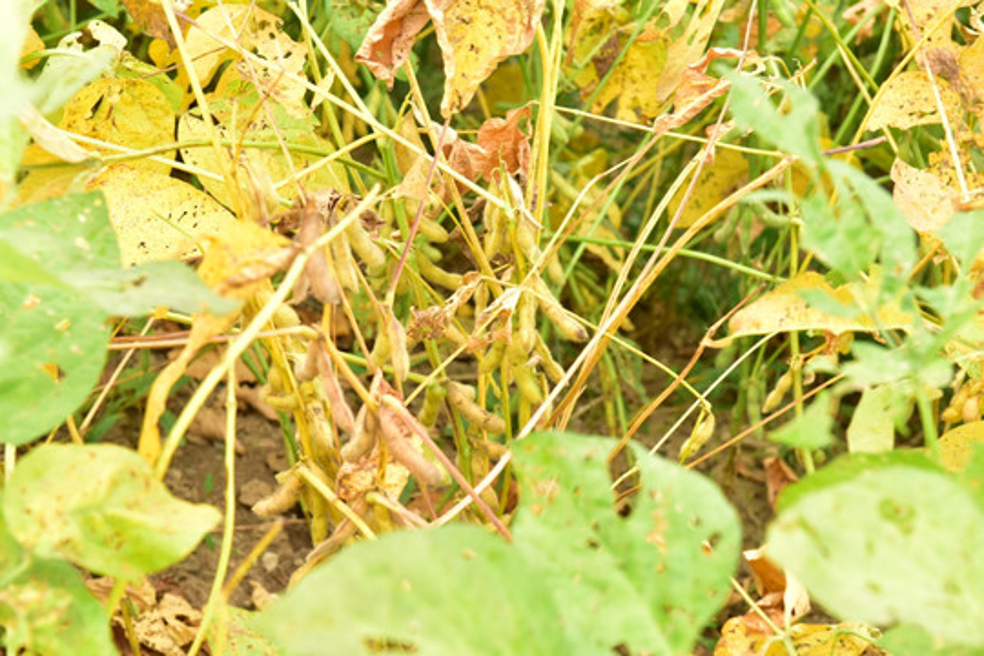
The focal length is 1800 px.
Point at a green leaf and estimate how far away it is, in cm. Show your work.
Pixel: (101, 511)
Opposite edges: (8, 485), (201, 538)
Size in the image = √((201 - 8)² + (538 - 485)²) = 200 px
True size ≈ 8.0 cm
Depth = focal length · true size / size in the image = 1800 · 8.0 / 200 = 72.0 cm
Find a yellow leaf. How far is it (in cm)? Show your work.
Pixel: (809, 317)
Opposite edges: (731, 317), (906, 314)
Size in the image = √((906 - 731)² + (317 - 314)²) = 175 px
True size ≈ 8.6 cm
Depth = focal length · true size / size in the image = 1800 · 8.6 / 175 = 88.5 cm
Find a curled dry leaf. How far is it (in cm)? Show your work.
Pixel: (922, 197)
Opposite edges: (893, 164), (944, 223)
Size in the image = √((944 - 893)² + (223 - 164)²) = 78 px
True size ≈ 4.4 cm
Depth = focal length · true size / size in the image = 1800 · 4.4 / 78 = 101.5 cm
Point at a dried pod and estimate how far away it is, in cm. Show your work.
Pixel: (334, 390)
Opposite edges: (316, 343), (350, 434)
Size in the image = √((350 - 316)² + (434 - 343)²) = 97 px
True size ≈ 4.5 cm
Depth = focal length · true size / size in the image = 1800 · 4.5 / 97 = 83.5 cm
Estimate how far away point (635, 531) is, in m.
0.721
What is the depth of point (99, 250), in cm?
77.1
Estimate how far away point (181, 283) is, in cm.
73.8
